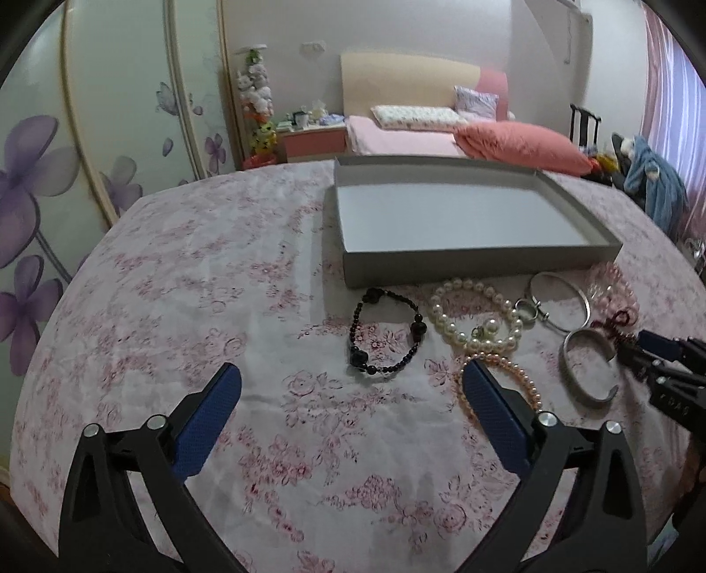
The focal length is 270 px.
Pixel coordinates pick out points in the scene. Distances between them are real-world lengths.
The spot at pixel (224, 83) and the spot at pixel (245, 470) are 234 centimetres apart.
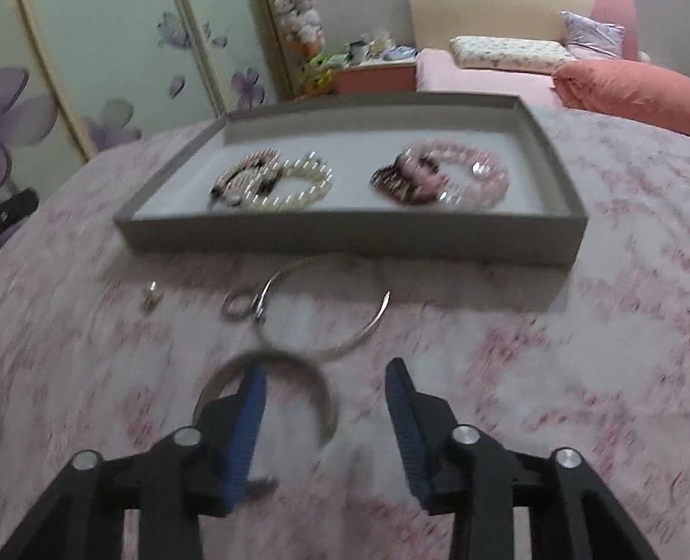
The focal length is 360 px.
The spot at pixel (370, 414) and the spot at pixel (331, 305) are 7 centimetres apart.
